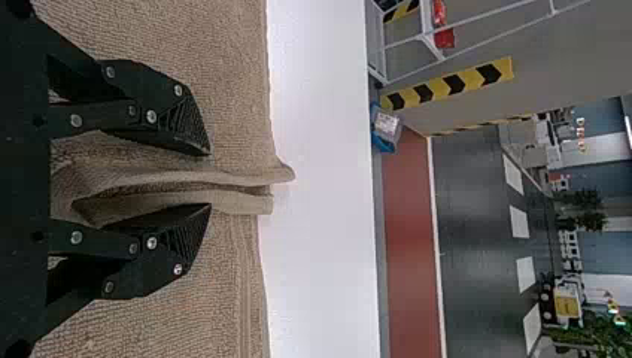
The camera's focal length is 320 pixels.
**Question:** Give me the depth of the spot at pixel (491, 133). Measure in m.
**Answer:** 5.29

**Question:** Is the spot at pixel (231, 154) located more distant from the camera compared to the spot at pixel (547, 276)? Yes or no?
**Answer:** no

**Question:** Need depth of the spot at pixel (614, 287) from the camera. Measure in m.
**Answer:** 11.47

